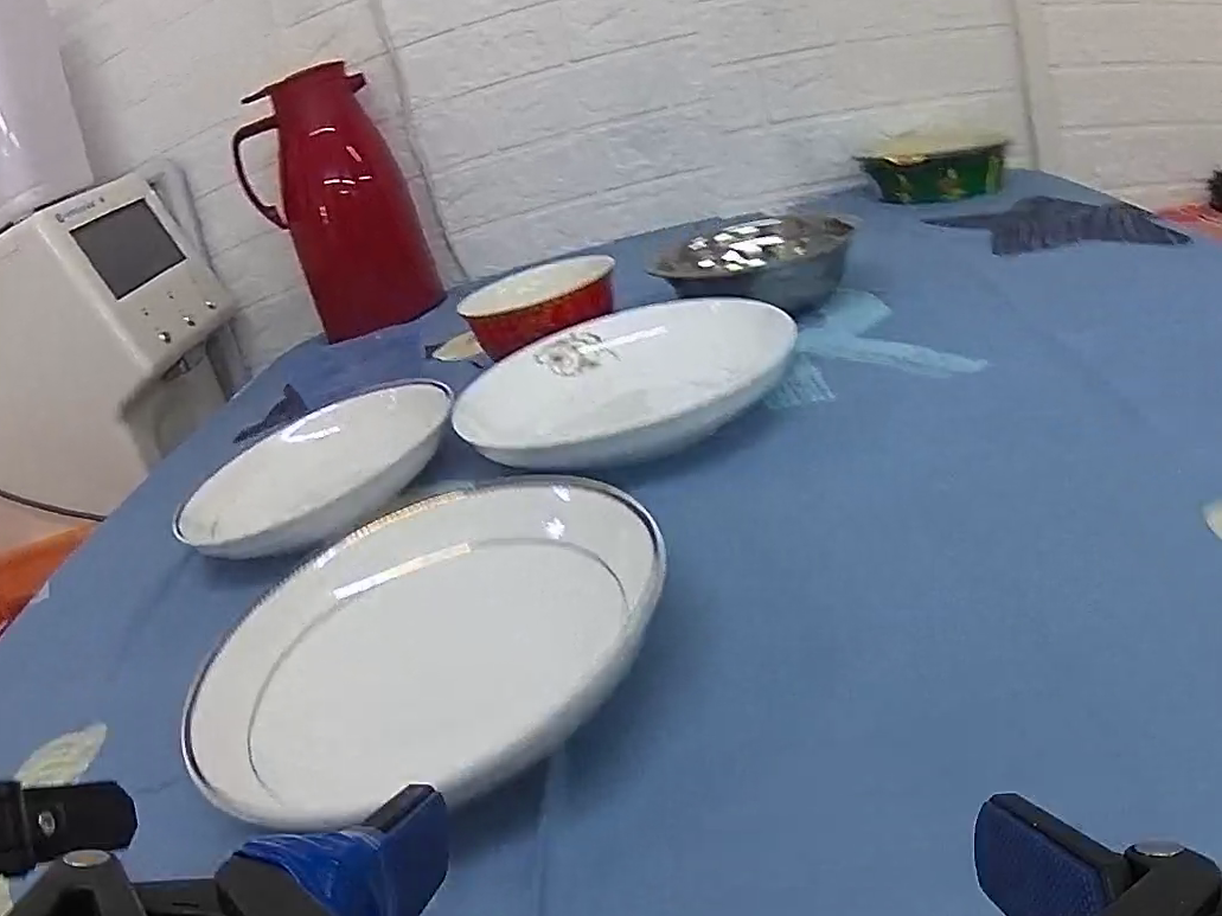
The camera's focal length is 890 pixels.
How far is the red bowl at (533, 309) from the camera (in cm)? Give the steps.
True span ≈ 9.5 cm
Opposite edges: (472, 330), (612, 272)
Span in the image = sqrt((612 - 472)^2 + (330 - 272)^2) = 152 px
Distance from the camera = focal length * true span / span in the image = 890 * 9.5 / 152 = 55.6 cm
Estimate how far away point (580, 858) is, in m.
0.220
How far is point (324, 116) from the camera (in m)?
0.737
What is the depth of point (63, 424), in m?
0.728
